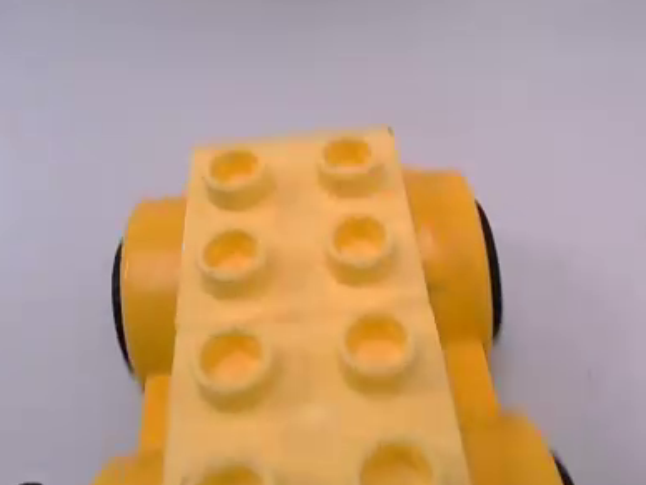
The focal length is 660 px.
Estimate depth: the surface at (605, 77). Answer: About 17.7cm.
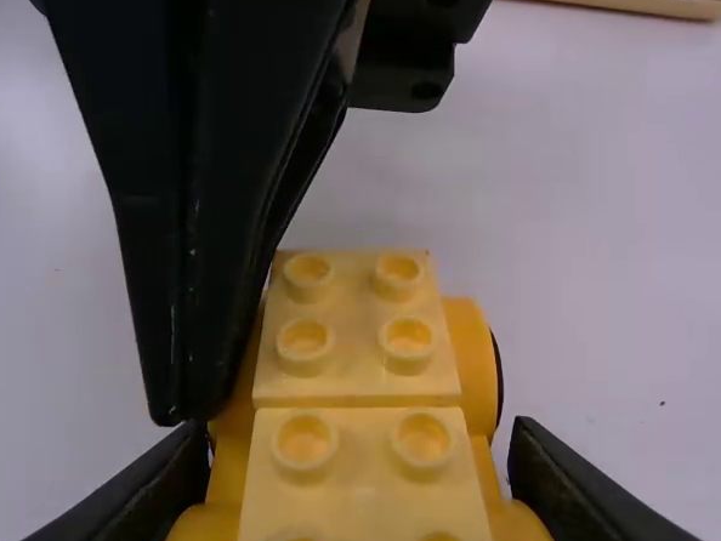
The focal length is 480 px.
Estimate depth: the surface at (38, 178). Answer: About 16.9cm.
